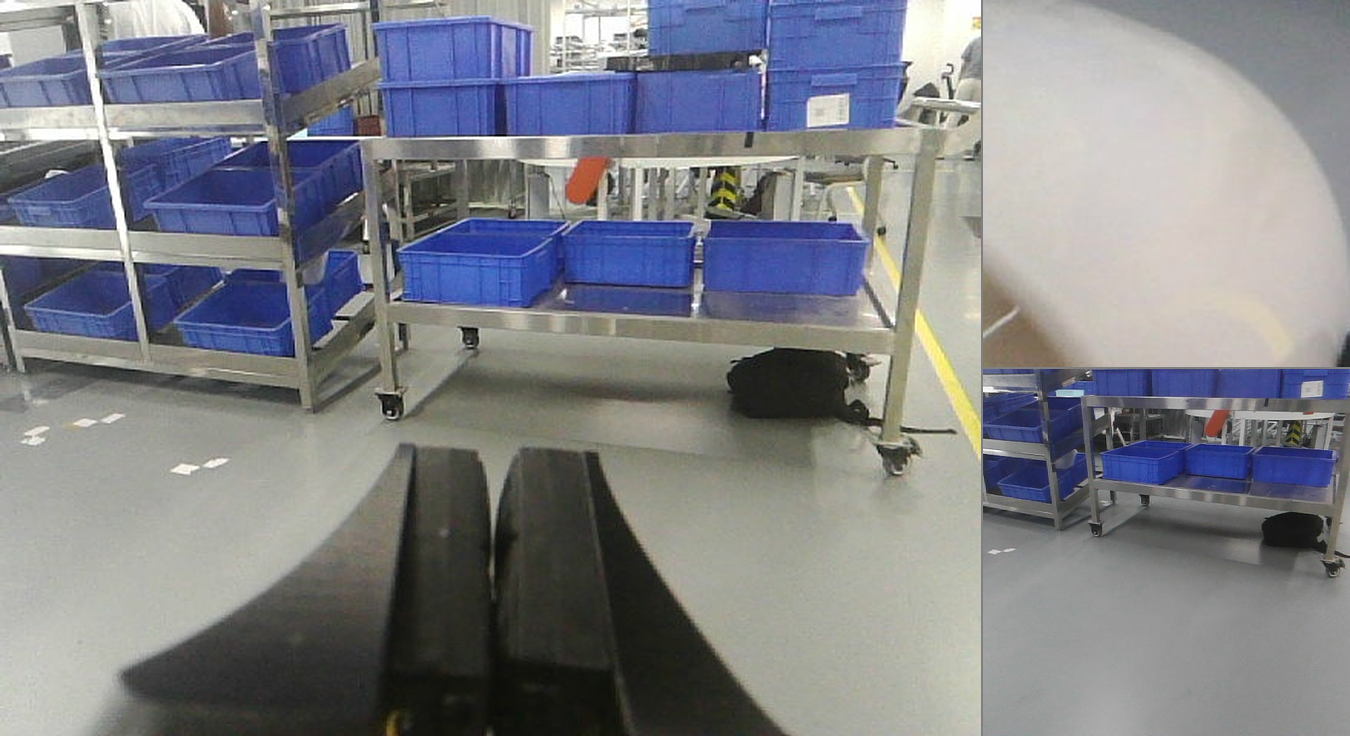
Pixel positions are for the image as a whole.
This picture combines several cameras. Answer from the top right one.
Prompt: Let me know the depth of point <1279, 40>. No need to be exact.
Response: Point <1279, 40> has a depth from the camera of 173 centimeters.

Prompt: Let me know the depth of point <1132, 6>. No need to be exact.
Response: Point <1132, 6> has a depth from the camera of 188 centimeters.

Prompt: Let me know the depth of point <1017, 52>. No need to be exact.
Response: Point <1017, 52> has a depth from the camera of 11 centimeters.

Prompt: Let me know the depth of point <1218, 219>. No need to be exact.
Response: Point <1218, 219> has a depth from the camera of 11 centimeters.

